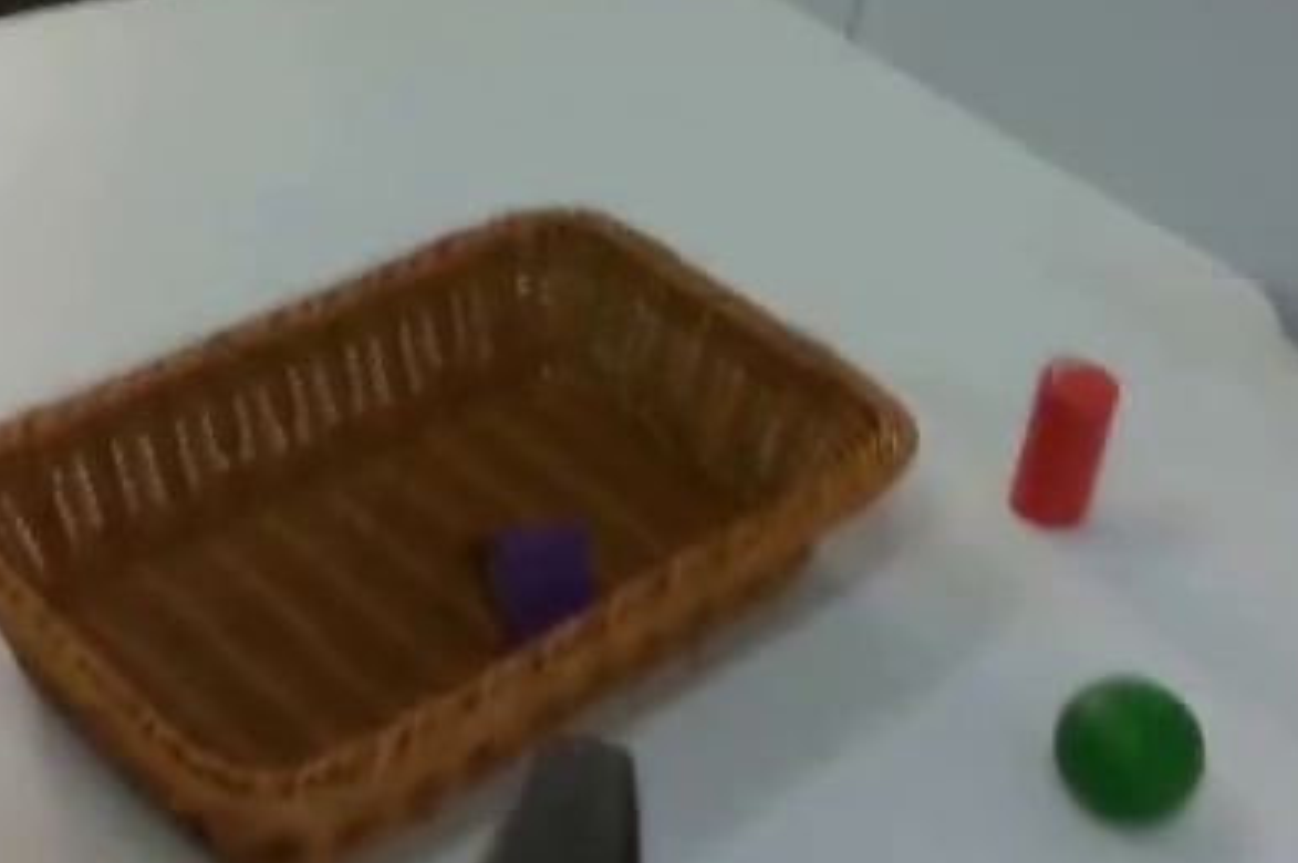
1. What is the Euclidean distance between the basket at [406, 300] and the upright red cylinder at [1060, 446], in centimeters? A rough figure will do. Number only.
24
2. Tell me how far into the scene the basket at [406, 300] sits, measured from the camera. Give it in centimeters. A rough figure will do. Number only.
74
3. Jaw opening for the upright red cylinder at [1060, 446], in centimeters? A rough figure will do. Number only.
3
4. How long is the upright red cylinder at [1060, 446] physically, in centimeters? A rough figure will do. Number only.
6
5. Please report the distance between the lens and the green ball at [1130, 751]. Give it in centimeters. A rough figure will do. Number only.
61
